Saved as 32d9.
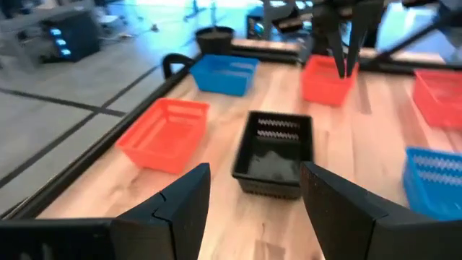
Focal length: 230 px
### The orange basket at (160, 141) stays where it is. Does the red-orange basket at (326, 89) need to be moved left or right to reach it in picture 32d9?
left

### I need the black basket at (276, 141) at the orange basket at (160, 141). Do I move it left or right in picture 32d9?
left

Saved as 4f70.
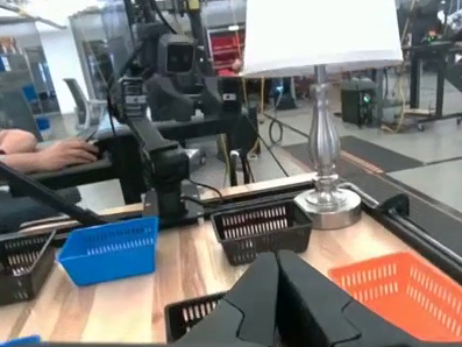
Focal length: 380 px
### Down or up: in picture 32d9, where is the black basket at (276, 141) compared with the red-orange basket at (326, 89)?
down

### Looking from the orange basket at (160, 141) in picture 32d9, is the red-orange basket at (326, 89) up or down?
up

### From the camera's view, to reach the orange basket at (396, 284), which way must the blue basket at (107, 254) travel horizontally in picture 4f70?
right

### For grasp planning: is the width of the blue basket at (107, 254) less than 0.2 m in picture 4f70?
yes

